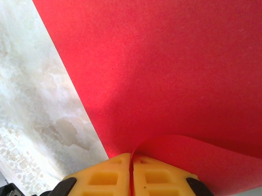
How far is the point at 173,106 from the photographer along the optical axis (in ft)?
0.202

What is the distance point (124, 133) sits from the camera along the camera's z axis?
0.083 m

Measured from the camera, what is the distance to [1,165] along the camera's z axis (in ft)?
1.401

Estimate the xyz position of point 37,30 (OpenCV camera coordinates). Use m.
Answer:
(-0.051, -0.038, 0.087)

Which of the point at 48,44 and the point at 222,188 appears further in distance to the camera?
the point at 48,44

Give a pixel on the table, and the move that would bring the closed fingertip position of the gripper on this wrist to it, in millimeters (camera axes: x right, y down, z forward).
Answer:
(37,102), offset (-76, -33, 35)

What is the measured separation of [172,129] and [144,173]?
0.074 feet

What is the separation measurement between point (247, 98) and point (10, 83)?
0.170 metres

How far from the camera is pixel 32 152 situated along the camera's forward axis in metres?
0.203

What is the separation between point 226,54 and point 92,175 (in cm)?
6.6

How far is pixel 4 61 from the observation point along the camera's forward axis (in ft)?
0.417

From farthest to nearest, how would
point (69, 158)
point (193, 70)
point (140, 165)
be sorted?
point (69, 158), point (140, 165), point (193, 70)

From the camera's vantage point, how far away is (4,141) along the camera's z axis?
0.263 meters

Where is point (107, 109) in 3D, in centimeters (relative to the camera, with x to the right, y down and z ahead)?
(-1.2, 0.5, 8.2)

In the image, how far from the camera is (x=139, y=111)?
0.072m

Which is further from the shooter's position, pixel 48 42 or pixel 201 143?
pixel 48 42

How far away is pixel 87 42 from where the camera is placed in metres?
0.070

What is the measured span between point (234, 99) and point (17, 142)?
0.263 m
